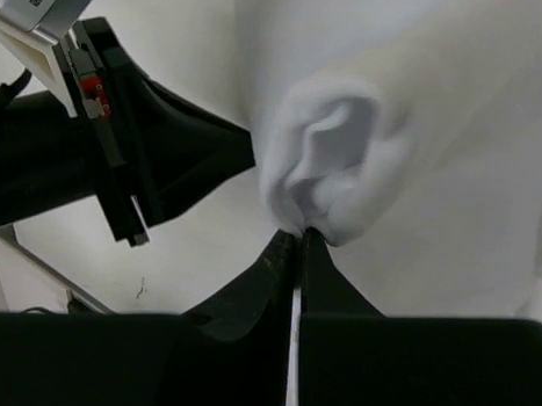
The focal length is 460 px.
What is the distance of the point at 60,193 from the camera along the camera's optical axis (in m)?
0.224

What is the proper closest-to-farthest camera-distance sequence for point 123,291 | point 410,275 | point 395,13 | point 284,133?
point 284,133 < point 395,13 < point 410,275 < point 123,291

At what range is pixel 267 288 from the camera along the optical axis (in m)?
0.094

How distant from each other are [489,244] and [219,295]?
195mm

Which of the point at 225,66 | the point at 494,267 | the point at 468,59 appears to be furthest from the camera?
the point at 225,66

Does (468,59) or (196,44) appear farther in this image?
(196,44)

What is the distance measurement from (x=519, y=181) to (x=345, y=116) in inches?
5.25

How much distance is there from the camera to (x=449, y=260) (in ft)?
0.846

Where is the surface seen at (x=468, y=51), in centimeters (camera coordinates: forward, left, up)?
(15.8, -7.2, 5.6)

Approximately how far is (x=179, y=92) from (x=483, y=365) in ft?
1.110

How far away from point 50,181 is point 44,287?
0.497 metres

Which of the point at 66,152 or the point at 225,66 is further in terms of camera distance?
the point at 225,66

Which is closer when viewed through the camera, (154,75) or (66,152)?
(66,152)

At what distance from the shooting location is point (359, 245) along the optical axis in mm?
294

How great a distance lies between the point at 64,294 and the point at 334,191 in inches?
22.55

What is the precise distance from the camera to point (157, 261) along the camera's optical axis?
18.19 inches

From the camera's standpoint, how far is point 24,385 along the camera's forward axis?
0.110 feet

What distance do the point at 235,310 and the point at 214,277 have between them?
338 millimetres

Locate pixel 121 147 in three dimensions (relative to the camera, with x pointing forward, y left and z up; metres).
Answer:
(0.220, 0.070, 0.026)

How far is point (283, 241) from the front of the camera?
0.417ft

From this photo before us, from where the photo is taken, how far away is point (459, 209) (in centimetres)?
24.1

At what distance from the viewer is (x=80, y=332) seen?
0.036 meters

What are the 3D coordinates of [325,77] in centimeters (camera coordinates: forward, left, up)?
(13.0, -1.6, 3.7)
